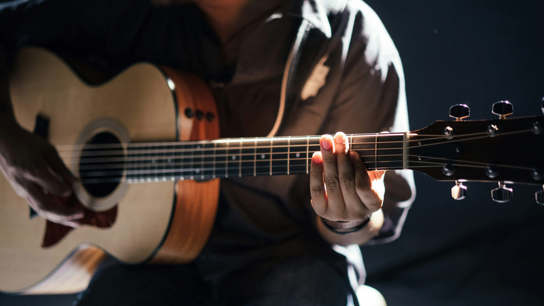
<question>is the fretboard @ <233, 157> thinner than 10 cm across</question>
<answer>Yep.</answer>
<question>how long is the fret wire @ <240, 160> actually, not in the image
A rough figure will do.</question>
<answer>5 cm.</answer>
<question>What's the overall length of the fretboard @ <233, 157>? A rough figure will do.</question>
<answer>42 cm.</answer>
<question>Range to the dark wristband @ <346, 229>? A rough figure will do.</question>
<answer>53 cm.</answer>
